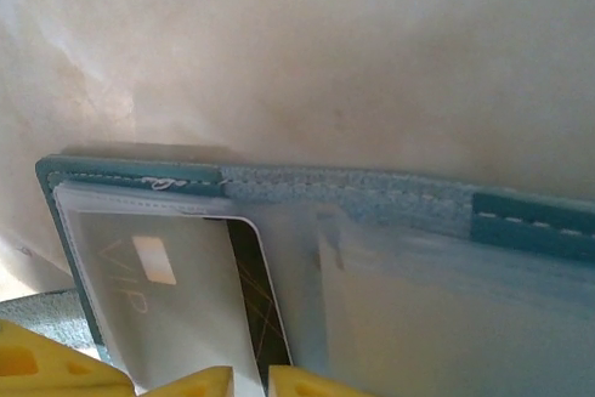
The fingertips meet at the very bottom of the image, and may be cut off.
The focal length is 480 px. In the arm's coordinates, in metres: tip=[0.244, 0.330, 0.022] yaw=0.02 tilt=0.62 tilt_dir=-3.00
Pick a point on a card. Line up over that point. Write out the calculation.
Card: at (260, 289)
Spot straight below the gripper: (268, 369)
Error right in the picture ~ -0.003 m
Error up in the picture ~ 0.018 m
Picture right, in the arm's axes = (cos(yaw), sin(yaw)) = (cos(0.02), sin(0.02)) = (1.000, 0.020)
Picture up, in the arm's axes = (-sin(yaw), cos(yaw)) = (-0.020, 1.000)
Move = error right * picture right + error up * picture up = -0.003 * (1.000, 0.020) + 0.018 * (-0.020, 1.000) = (-0.003, 0.018) m
New position = tip + move = (0.244, 0.330) + (-0.003, 0.018) = (0.241, 0.348) m
Length of the move = sqrt((-0.003)**2 + 0.018**2) = 0.018 m
Lined up before the move (within 0.02 m)? 0.018 < 0.02, so yes
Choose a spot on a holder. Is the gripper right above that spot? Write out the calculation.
Holder: at (129, 171)
Spot straight below the gripper: (268, 369)
Error right in the picture ~ -0.036 m
Error up in the picture ~ 0.034 m
Picture right, in the arm's axes = (cos(yaw), sin(yaw)) = (cos(0.02), sin(0.02)) = (1.000, 0.020)
Picture up, in the arm's axes = (-sin(yaw), cos(yaw)) = (-0.020, 1.000)
Move = error right * picture right + error up * picture up = -0.036 * (1.000, 0.020) + 0.034 * (-0.020, 1.000) = (-0.037, 0.033) m
New position = tip + move = (0.244, 0.330) + (-0.037, 0.033) = (0.207, 0.363) m
Length of the move = sqrt((-0.037)**2 + 0.033**2) = 0.050 m
Lined up (within 0.02 m)? 0.050 >= 0.02, so no
